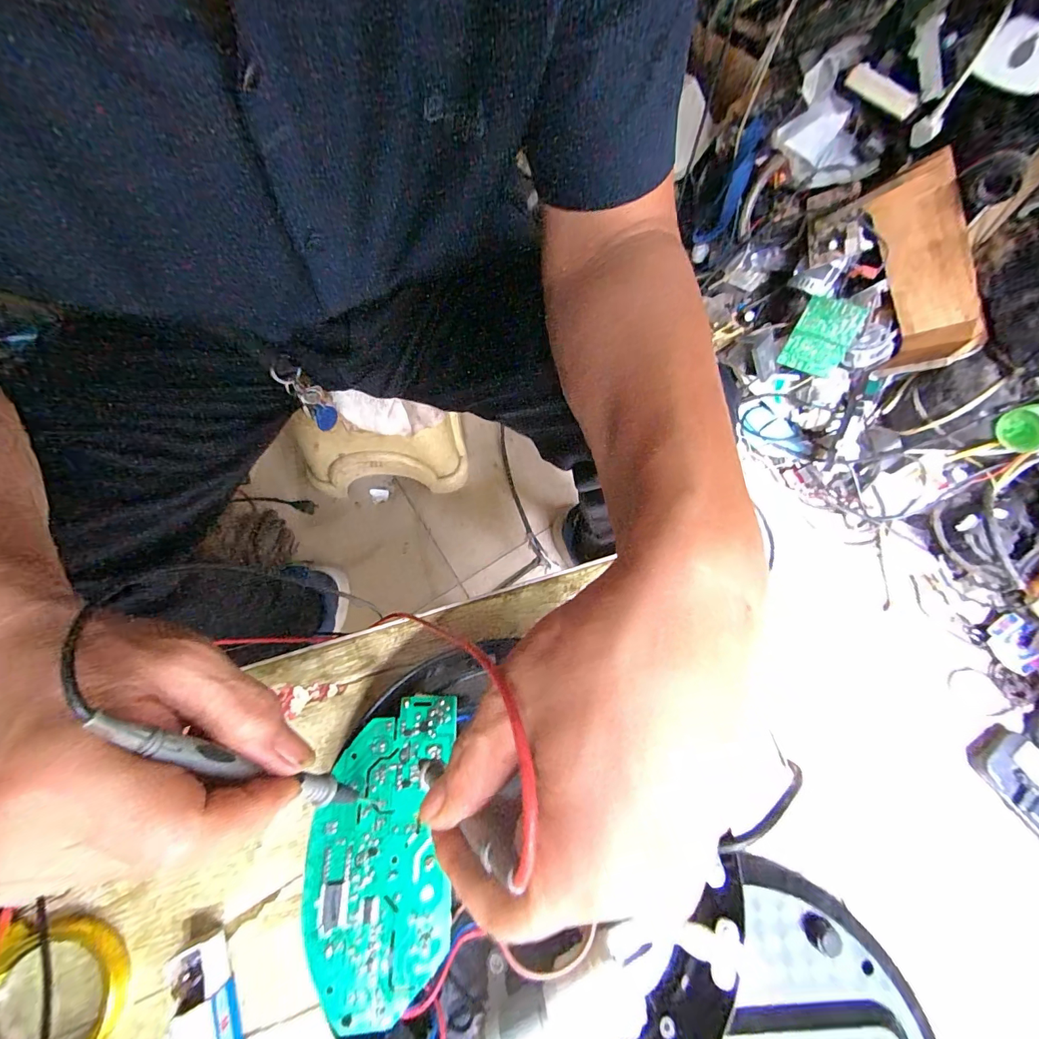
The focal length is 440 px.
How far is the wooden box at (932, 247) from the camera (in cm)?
72.8
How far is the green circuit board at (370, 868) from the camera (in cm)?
23.5
